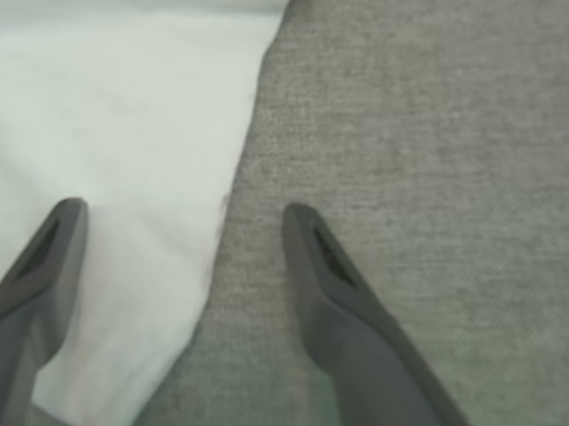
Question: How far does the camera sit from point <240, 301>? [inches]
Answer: around 3.9 in

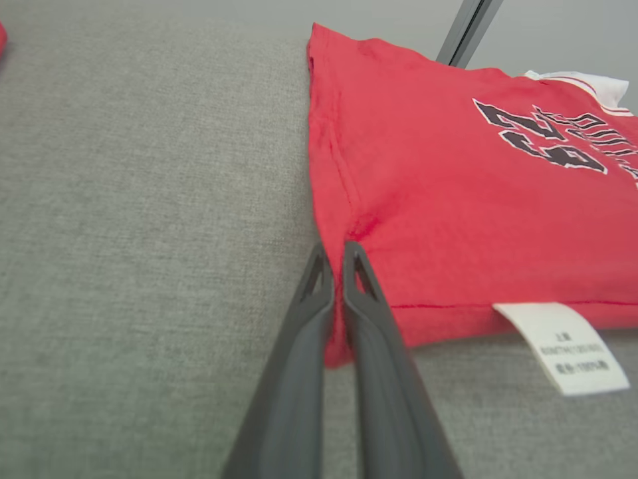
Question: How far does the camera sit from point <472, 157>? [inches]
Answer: around 7.6 in

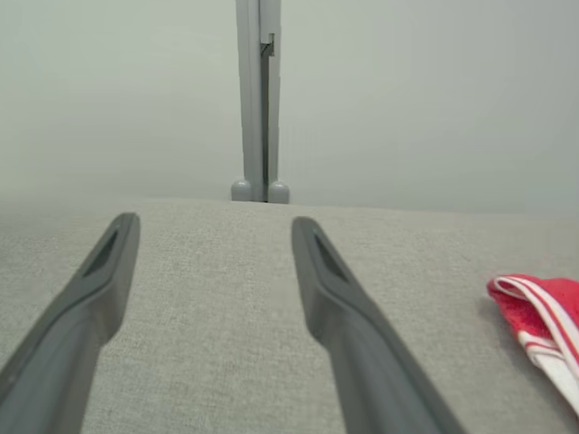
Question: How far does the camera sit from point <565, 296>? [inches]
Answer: around 10.6 in

